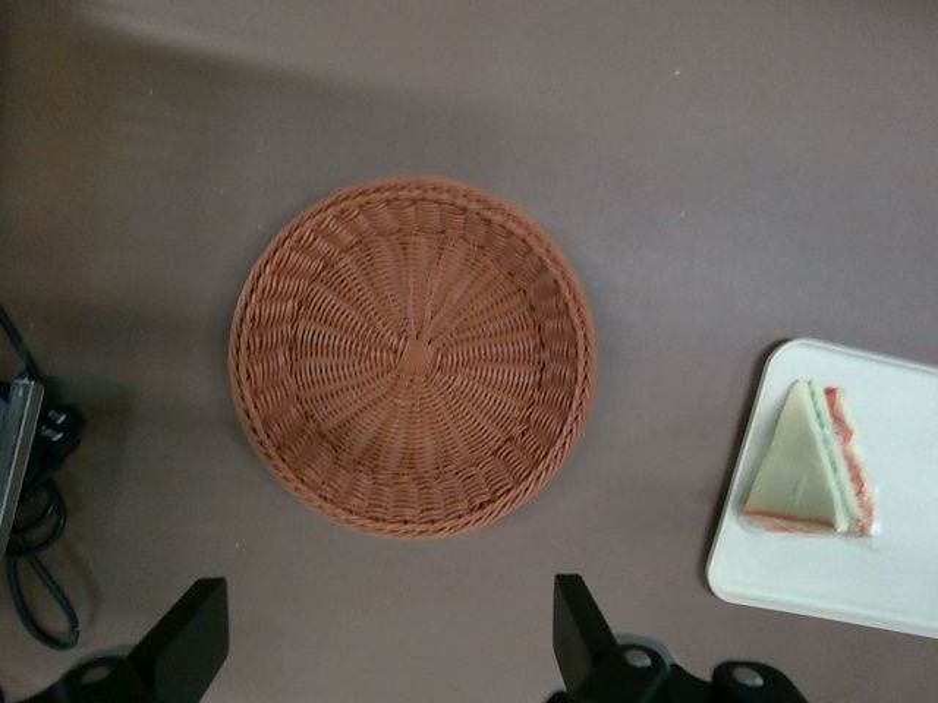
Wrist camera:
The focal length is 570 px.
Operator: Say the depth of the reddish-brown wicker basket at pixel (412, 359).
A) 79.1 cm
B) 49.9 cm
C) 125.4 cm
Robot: B
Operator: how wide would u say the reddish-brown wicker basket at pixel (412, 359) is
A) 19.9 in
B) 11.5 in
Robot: B
